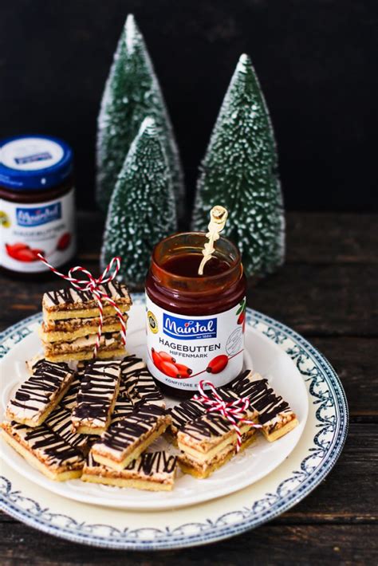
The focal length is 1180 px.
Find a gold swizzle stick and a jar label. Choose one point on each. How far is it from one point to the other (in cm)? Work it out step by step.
Gold swizzle stick: pixel (213, 233), depth ≈ 82.9 cm
Jar label: pixel (194, 346), depth ≈ 83.0 cm
Gap across the image ≈ 8.0 cm
Depth gap = 83.0 − 82.9 = 0.1 cm
Distance = √(gap across the image² + depth gap²) = √(8.0² + 0.1²) = 8.0 cm
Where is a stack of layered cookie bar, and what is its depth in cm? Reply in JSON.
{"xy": [218, 430], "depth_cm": 79.3}
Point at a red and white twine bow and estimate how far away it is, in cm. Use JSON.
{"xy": [95, 291], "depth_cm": 86.1}
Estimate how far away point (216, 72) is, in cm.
106.1
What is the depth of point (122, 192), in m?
0.979
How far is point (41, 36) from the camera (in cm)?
104.9
